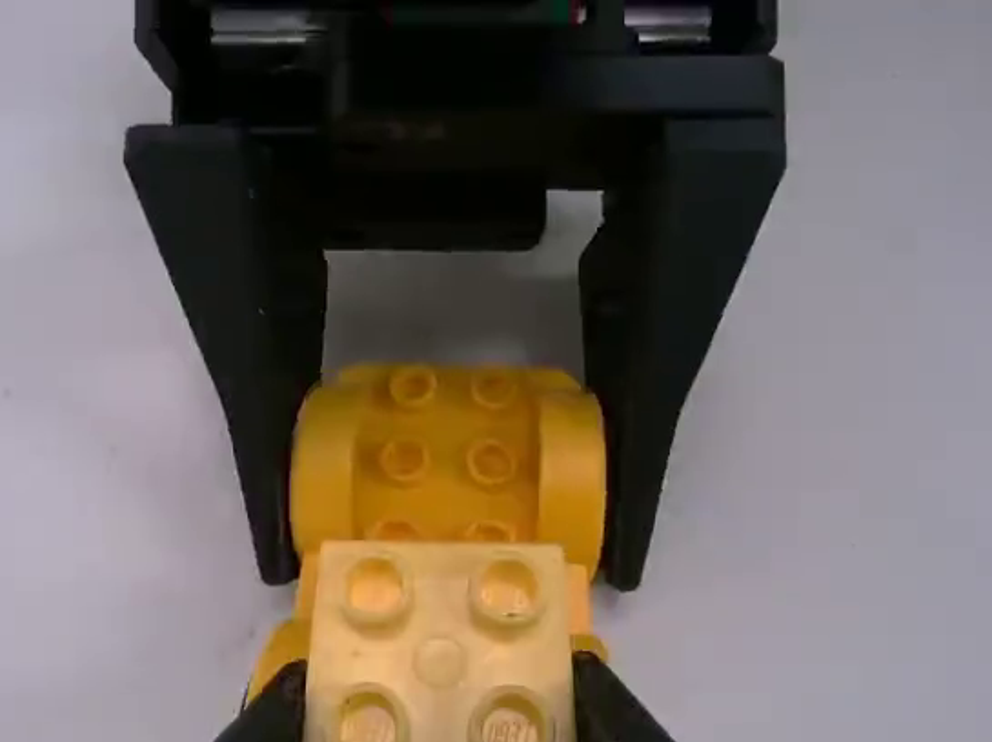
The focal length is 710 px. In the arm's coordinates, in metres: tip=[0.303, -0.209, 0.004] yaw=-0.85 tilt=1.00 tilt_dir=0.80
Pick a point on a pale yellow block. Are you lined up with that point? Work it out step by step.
Pale yellow block: pixel (439, 724)
Where the gripper would land if lowered straight down: (441, 695)
Offset right in the image ~ 0.001 m
Offset up in the image ~ -0.006 m
Image right, in the arm's axes = (cos(yaw), sin(yaw)) = (cos(-0.85), sin(-0.85)) = (0.660, -0.751)
Image up, in the arm's axes = (-sin(yaw), cos(yaw)) = (0.751, 0.660)
Move = offset right * image right + offset up * image up = 0.001 * (0.660, -0.751) + (-0.006) * (0.751, 0.660) = (-0.004, -0.005) m
Target = tip + move = (0.303, -0.209) + (-0.004, -0.005) = (0.299, -0.214) m
Distance to move = sqrt((-0.004)**2 + (-0.005)**2) = 0.006 m
Lined up (within 0.02 m)? 0.006 < 0.02, so yes
